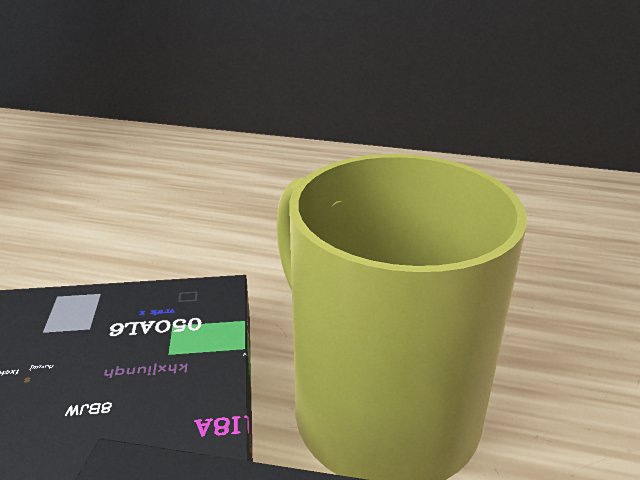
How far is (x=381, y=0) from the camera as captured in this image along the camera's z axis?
1.406ft

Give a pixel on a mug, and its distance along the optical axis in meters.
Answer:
(393, 325), 0.185 meters

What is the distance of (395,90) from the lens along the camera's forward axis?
0.460m

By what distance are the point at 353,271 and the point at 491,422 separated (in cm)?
11.8

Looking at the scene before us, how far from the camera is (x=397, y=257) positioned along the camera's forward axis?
0.262 meters

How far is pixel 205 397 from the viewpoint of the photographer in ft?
0.755

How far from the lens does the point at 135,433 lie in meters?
0.216

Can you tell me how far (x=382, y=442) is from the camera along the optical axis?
0.214 meters

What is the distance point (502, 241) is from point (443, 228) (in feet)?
0.107

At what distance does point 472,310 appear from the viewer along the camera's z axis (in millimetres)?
186

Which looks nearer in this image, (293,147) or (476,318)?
(476,318)

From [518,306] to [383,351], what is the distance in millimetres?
153

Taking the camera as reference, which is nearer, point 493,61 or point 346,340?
point 346,340

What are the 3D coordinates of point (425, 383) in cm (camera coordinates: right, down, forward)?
(3.4, 4.6, 19.8)

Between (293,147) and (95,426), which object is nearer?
(95,426)

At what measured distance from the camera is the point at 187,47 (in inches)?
18.99

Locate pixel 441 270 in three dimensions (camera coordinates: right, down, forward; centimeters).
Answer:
(3.5, 0.9, 17.4)

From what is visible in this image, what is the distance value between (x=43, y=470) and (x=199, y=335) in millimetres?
78
